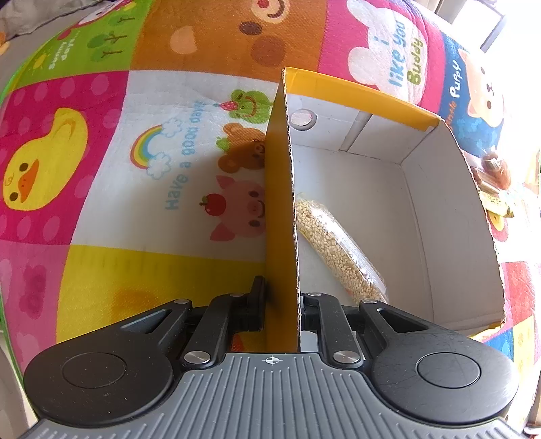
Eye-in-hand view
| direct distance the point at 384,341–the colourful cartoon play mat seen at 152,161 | 20.5 centimeters |
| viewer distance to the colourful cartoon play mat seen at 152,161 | 19.2 centimeters |
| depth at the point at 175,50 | 20.2 centimeters |
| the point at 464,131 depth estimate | 30.9 centimeters |
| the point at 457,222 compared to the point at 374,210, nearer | the point at 457,222 |
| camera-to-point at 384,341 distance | 6.1 centimeters |
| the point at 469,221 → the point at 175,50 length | 31.3 centimeters |
